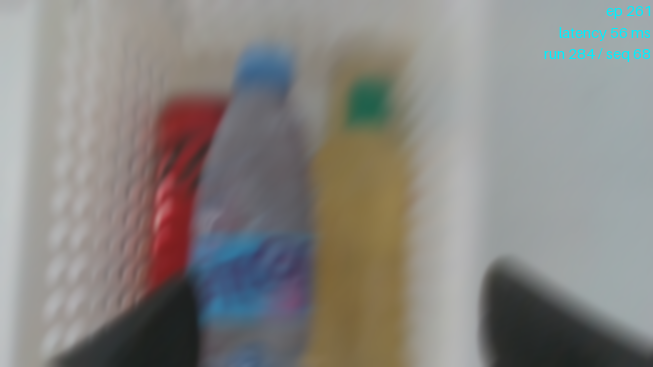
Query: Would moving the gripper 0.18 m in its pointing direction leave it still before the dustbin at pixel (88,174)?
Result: Nope.
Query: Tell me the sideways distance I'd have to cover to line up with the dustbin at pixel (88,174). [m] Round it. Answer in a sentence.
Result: The left-right offset of the dustbin at pixel (88,174) with respect to the end effector is 0.12 m left.
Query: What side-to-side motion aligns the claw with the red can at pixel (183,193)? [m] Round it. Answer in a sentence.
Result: The lateral move that lines the hand up with the red can at pixel (183,193) is 0.09 m left.
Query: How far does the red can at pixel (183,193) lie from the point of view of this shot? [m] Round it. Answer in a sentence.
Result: The distance between the lens and the red can at pixel (183,193) is 0.29 m.
